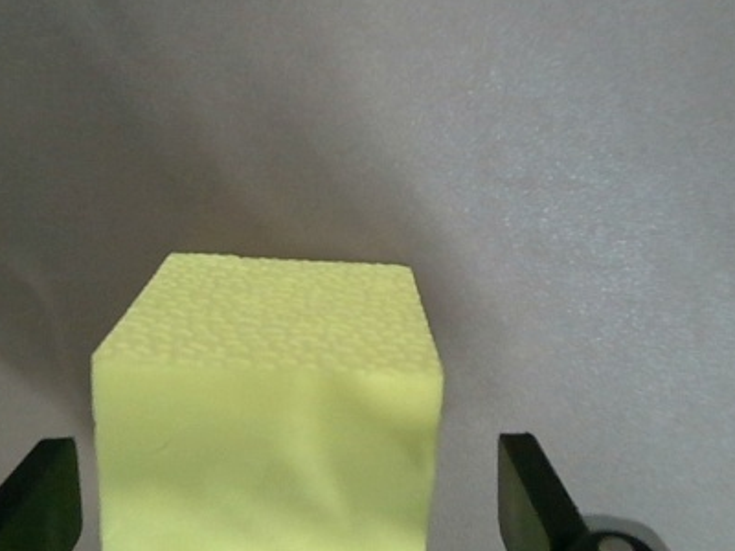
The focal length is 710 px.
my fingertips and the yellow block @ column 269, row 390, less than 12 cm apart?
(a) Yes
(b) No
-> (a)
